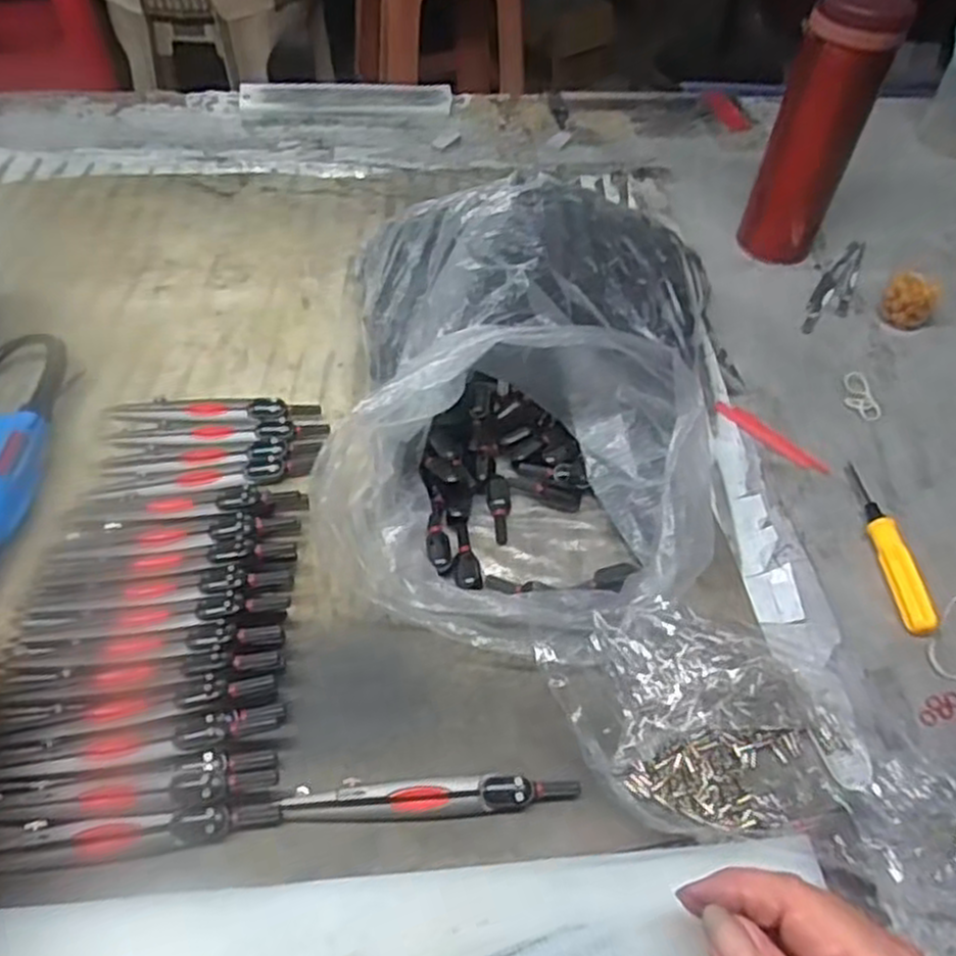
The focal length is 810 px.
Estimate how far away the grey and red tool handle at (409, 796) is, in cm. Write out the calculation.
Edge pixels: (279, 811), (580, 788)
True span parallel to the image plane: about 13.1 cm
Span in the image = sqrt((580 - 279)^2 + (811 - 788)^2) = 302 px
Depth = focal length * true span / span in the image = 810 * 13.1 / 302 = 35.1 cm
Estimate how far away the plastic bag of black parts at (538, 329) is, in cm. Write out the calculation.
Edge pixels: (513, 182), (513, 652)
True span parallel to the image plane: about 26.5 cm
Span in the image = 652 - 182 = 470 px
Depth = focal length * true span / span in the image = 810 * 26.5 / 470 = 45.7 cm
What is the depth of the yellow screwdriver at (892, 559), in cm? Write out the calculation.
Edge pixels: (850, 463), (924, 636)
True span parallel to the image plane: about 10.8 cm
Span in the image = sqrt((924 - 850)^2 + (636 - 463)^2) = 188 px
Depth = focal length * true span / span in the image = 810 * 10.8 / 188 = 46.5 cm
